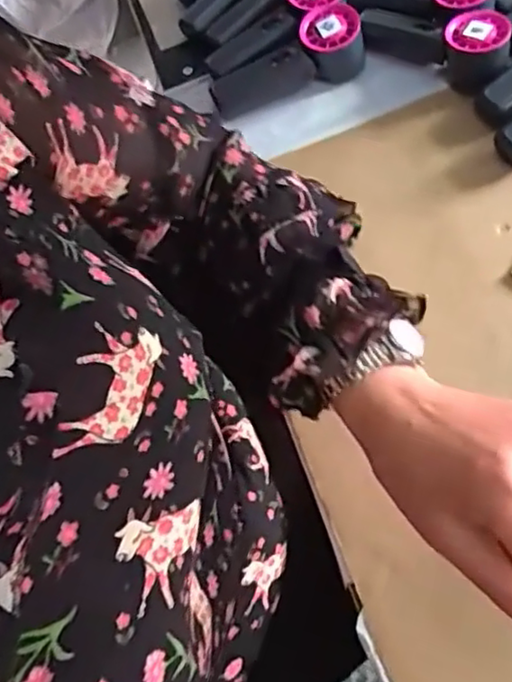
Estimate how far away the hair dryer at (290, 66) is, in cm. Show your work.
Opposite edges: (211, 86), (362, 37)
Actual size ≈ 15.8 cm
Size in the image = sqrt((362 - 211)^2 + (86 - 37)^2) = 159 px
Focal length ≈ 620 px
Distance = focal length * actual size / size in the image = 620 * 15.8 / 159 = 61.6 cm
